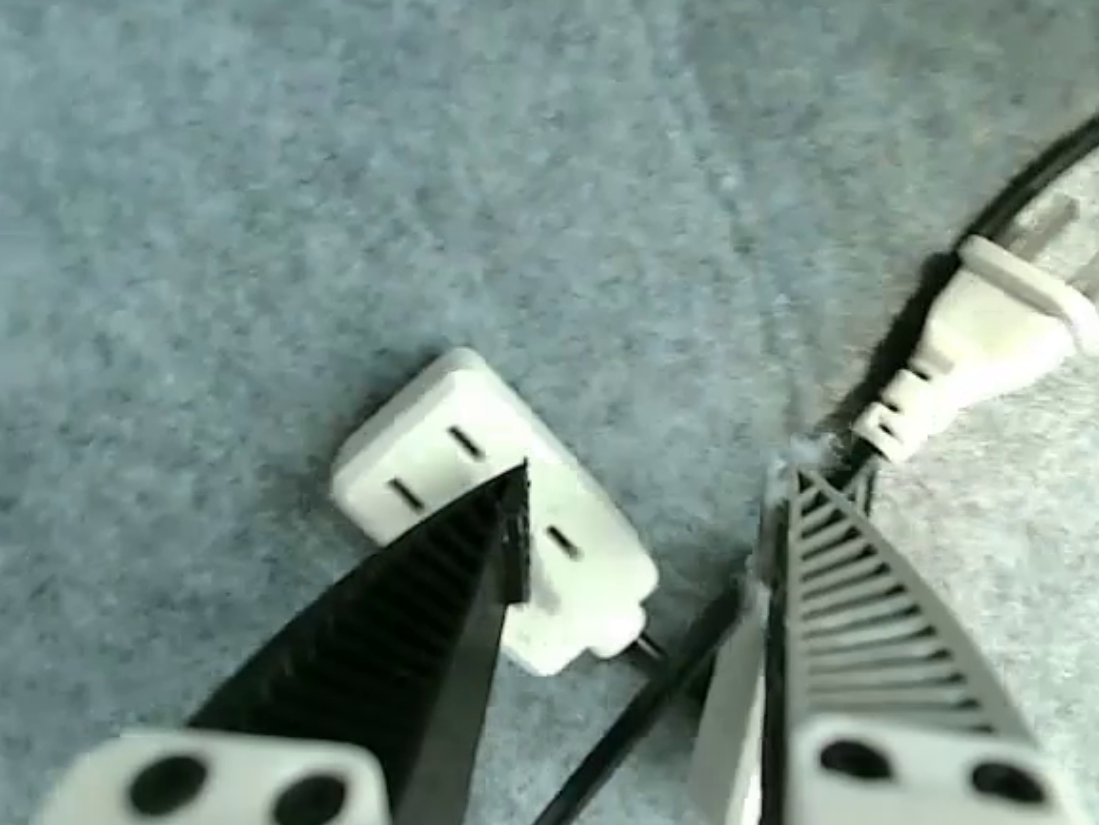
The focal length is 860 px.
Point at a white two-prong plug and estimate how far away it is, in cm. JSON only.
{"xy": [1006, 322], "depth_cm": 14.0}
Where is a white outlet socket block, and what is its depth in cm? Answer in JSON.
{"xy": [456, 427], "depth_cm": 12.9}
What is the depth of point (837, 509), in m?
0.113
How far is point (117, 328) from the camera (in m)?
0.143
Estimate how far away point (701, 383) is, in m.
0.154
